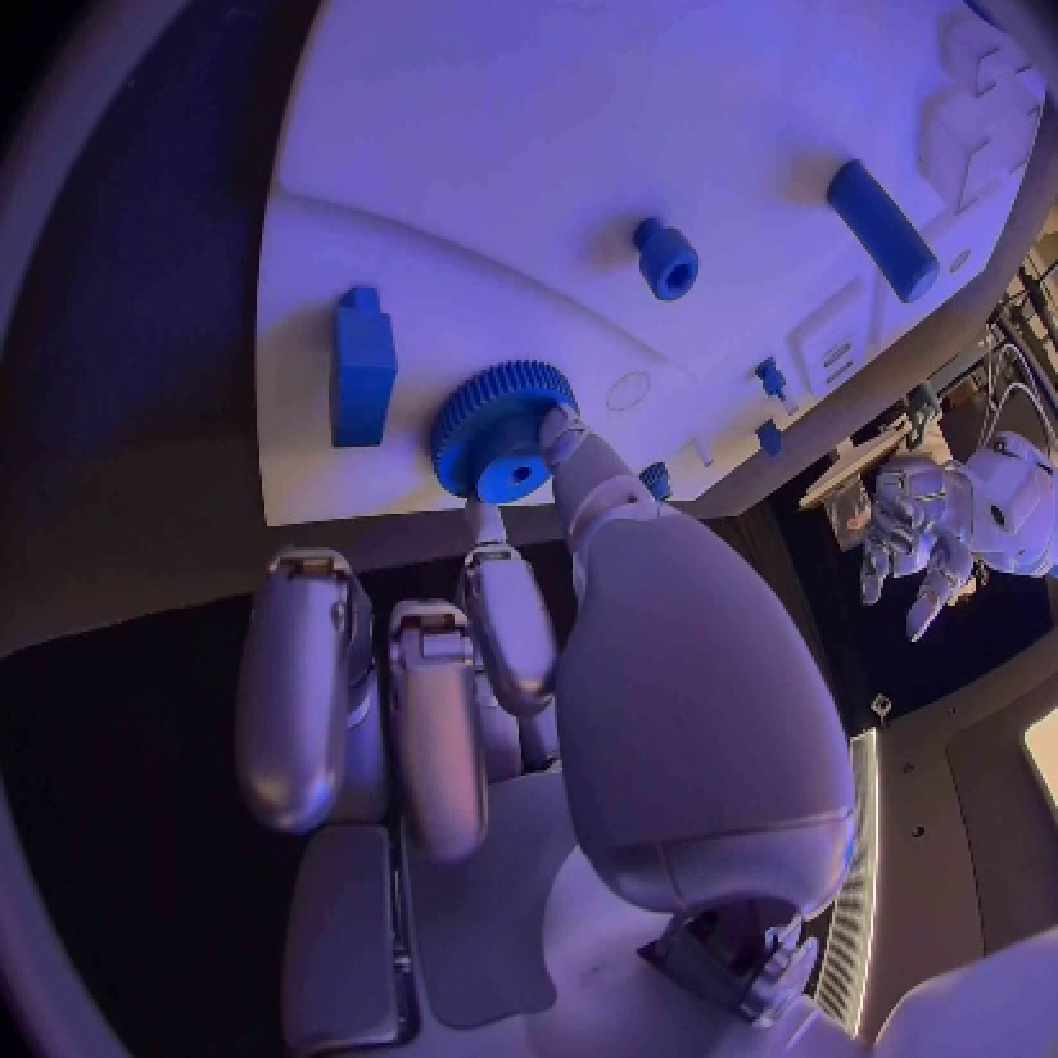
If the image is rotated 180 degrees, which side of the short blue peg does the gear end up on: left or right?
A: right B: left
A
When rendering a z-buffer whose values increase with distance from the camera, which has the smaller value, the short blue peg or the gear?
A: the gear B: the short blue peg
B
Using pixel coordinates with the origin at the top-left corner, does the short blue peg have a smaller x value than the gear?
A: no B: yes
A
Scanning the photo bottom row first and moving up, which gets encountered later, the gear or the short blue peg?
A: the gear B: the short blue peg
B
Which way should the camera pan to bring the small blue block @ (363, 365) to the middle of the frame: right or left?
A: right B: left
B
